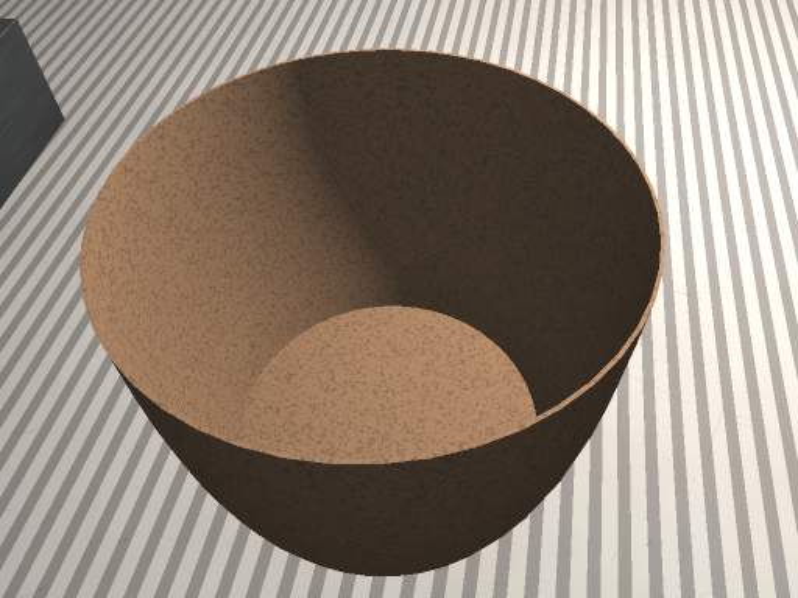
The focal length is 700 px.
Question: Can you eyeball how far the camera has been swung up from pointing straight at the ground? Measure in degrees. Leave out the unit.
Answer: 39

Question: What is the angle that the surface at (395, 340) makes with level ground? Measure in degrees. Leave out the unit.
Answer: 0

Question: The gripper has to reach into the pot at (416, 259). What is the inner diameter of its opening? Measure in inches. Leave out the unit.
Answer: 7

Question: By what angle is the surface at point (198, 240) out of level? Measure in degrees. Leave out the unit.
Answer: 86

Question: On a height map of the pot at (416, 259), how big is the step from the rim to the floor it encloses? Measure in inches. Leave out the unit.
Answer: 5

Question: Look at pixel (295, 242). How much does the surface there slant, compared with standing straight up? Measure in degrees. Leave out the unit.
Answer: 10

